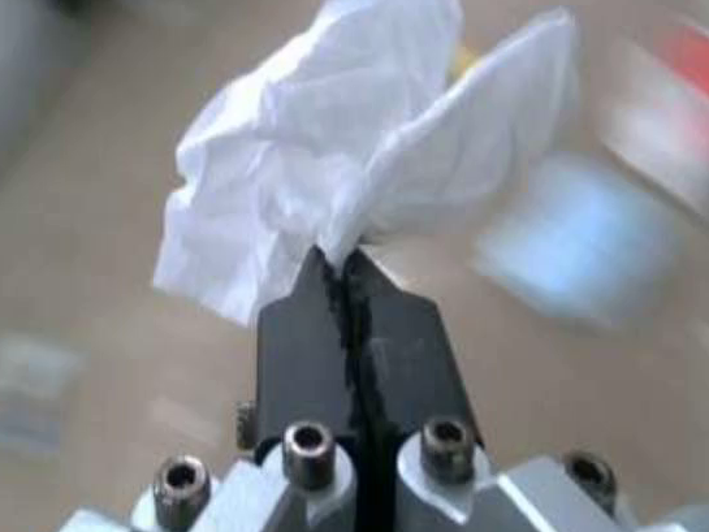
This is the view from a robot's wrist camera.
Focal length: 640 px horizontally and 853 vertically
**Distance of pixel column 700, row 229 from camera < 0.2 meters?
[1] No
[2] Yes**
1

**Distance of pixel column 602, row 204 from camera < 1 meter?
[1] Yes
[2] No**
1

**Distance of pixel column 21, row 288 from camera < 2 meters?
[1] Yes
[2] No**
1

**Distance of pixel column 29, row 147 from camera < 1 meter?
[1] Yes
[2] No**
2

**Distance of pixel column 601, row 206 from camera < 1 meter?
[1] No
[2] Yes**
2

